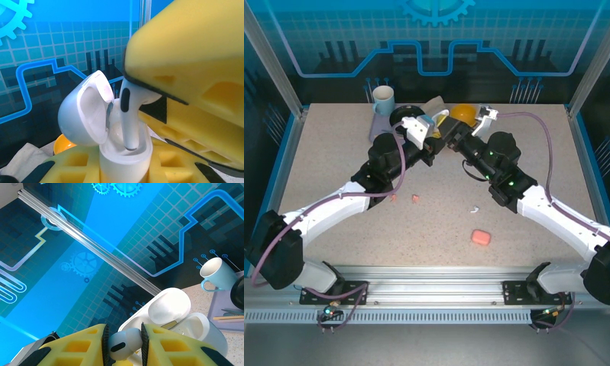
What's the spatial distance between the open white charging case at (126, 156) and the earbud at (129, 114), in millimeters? 21 mm
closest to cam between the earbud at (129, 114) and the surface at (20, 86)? the earbud at (129, 114)
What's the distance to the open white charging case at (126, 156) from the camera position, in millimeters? 58 mm
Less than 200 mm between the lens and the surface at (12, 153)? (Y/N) N
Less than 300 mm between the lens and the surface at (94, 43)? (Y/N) N
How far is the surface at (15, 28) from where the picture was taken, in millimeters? 382 mm
